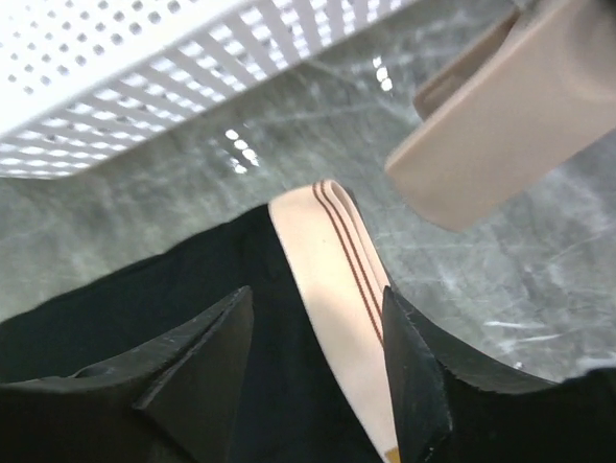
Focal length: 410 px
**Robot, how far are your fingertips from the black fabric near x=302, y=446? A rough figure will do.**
~0.08 metres

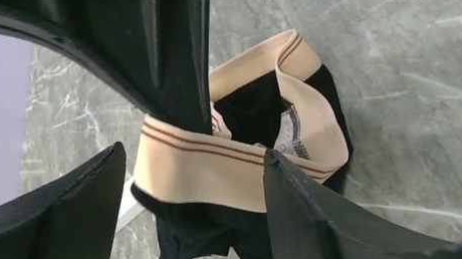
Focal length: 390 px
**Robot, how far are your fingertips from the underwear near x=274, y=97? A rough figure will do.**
~0.18 metres

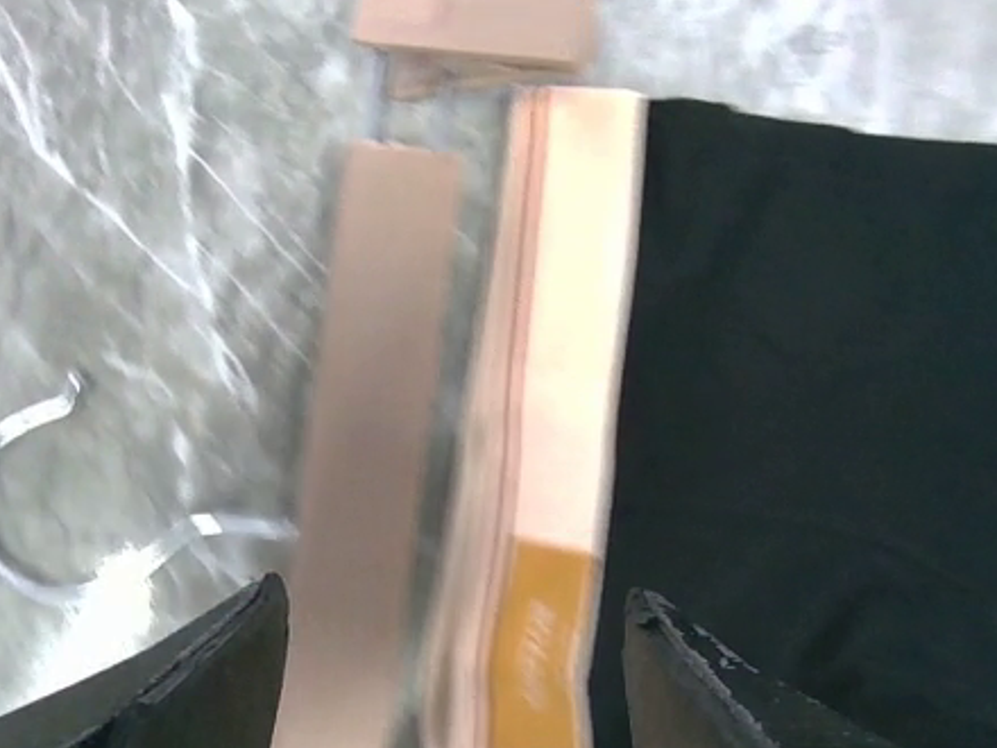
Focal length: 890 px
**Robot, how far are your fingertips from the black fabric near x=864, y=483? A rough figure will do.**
~0.16 metres

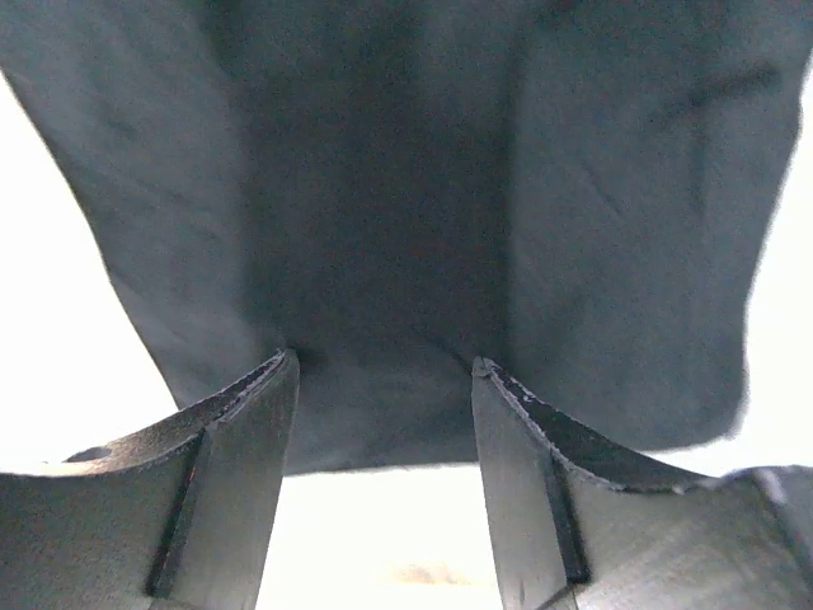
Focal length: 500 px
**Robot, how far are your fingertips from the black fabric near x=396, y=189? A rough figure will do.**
~0.05 metres

